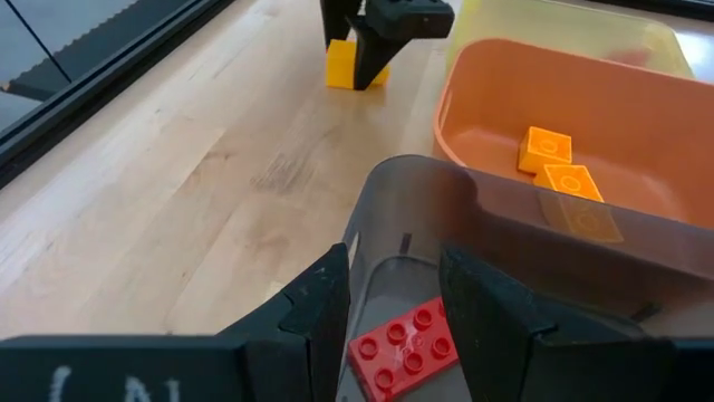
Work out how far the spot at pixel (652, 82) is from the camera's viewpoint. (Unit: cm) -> 24.5
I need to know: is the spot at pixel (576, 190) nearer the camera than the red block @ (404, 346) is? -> No
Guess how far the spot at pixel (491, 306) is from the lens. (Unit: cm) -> 7.1
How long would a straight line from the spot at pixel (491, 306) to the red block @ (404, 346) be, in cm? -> 11.9
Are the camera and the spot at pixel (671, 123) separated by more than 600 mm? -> No
